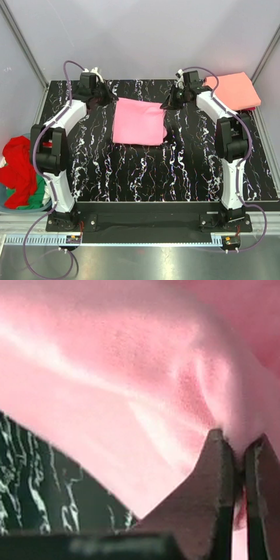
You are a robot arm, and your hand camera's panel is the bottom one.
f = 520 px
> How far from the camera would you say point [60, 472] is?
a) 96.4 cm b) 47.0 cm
b
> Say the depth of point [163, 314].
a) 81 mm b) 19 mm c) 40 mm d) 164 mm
d
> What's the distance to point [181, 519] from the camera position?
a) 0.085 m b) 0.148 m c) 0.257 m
a
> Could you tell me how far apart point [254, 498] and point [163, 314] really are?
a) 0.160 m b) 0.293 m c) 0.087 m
c
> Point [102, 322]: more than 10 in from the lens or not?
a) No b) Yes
a
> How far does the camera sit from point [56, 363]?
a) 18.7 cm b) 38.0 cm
a
